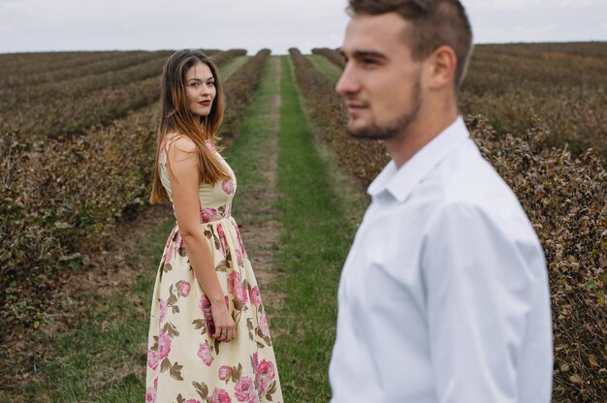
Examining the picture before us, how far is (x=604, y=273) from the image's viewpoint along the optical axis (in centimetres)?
295

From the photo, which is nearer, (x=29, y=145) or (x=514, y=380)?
(x=514, y=380)

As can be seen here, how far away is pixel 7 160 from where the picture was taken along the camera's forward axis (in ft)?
17.3

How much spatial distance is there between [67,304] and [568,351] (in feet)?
14.3

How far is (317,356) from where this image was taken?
5117 mm

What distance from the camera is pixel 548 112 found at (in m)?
11.2

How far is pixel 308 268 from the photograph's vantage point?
7.22m

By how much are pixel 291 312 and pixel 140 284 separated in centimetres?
171

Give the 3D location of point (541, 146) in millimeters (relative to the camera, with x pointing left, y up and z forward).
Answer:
(-3681, 847, 10062)

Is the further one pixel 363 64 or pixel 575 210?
pixel 575 210

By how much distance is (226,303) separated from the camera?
298 cm

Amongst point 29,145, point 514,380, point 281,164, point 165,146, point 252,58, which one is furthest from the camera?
point 252,58

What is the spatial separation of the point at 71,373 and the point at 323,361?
188cm

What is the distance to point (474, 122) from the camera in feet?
25.9

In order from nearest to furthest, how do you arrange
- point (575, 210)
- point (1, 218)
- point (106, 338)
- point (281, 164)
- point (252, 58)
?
1. point (575, 210)
2. point (1, 218)
3. point (106, 338)
4. point (281, 164)
5. point (252, 58)

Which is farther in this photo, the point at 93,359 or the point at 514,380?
the point at 93,359

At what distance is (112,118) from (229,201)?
16099mm

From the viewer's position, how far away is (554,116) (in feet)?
35.4

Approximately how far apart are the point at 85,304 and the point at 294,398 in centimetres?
258

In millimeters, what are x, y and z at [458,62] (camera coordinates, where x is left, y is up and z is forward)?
(-300, 270, 1263)

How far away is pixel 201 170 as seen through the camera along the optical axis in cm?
284

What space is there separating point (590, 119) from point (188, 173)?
28.4 ft

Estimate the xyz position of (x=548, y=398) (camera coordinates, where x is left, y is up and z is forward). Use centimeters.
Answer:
(-48, -39, 129)
